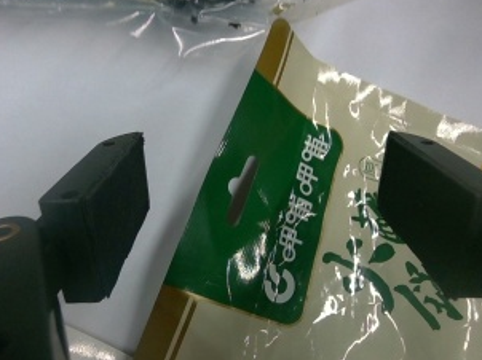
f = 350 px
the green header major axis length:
0.073m
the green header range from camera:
0.116m
